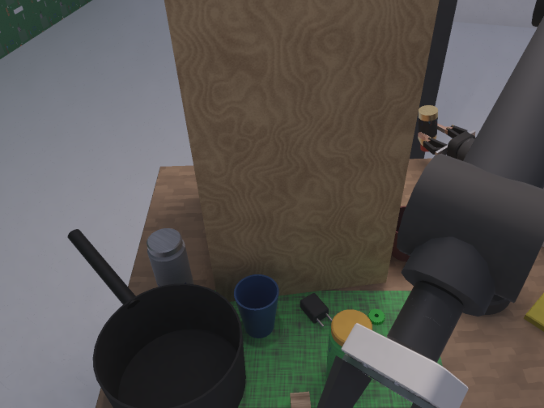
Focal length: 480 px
The camera sees the plug at x=315, y=308 at a depth of 81 centimeters.
The scene depth at the cup at x=257, y=297 is 81 centimeters.
Between pixel x=439, y=245 and the pot at x=167, y=344, the more distant from the lens is the pot at x=167, y=344.
Looking at the gear at x=377, y=314 and pixel x=201, y=214, what sits nearer the lens is the gear at x=377, y=314.
